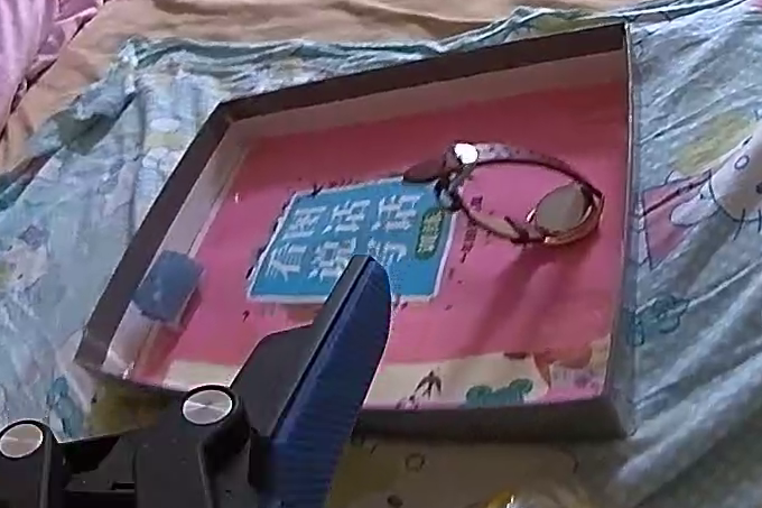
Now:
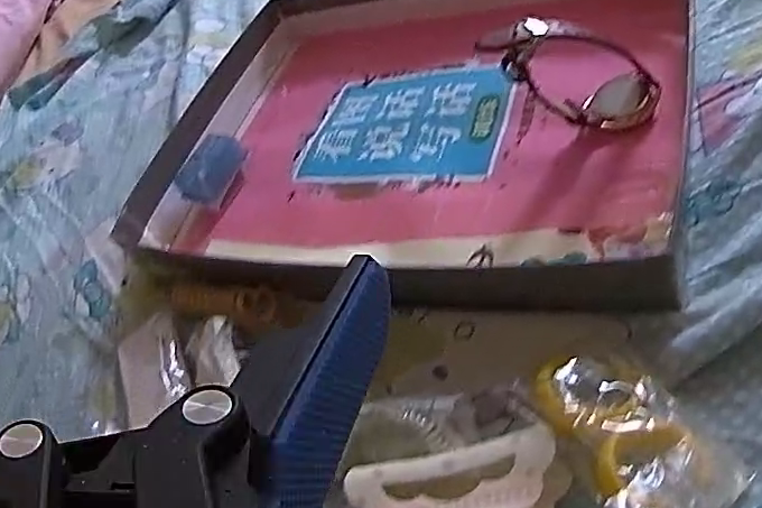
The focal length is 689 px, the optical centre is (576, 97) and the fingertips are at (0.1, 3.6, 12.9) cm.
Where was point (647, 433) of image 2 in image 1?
out of view
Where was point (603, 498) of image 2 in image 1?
out of view
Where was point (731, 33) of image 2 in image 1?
[677, 128]
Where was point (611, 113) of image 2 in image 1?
[554, 228]
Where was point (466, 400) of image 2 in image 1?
out of view
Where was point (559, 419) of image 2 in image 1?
out of view
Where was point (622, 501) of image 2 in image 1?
out of view
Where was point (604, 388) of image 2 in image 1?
out of view
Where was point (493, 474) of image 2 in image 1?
out of view
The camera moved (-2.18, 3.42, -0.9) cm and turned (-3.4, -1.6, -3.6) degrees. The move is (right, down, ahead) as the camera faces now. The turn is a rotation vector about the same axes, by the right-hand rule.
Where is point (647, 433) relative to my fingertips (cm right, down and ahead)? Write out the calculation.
Same point in image 1: out of view, so can't triangulate
Depth by eye ≈ 20.1 cm
Right of the camera ≈ 2.3 cm
Down from the camera ≈ 10.7 cm
From the fingertips = (right, down, depth) - fingertips = (2.3, 10.7, 20.1) - (0.1, 3.6, 12.9) = (2.2, 7.1, 7.2) cm
Is that point where the fingertips would close? no
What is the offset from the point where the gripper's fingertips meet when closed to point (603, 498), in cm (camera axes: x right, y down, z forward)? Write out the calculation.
Same point in image 1: out of view, so can't triangulate
Depth by eye ≈ 18.4 cm
Right of the camera ≈ 0.8 cm
Down from the camera ≈ 12.2 cm
From the fingertips = (right, down, depth) - fingertips = (0.8, 12.2, 18.4) - (0.1, 3.6, 12.9) = (0.7, 8.6, 5.5) cm
Is that point where the fingertips would close? no
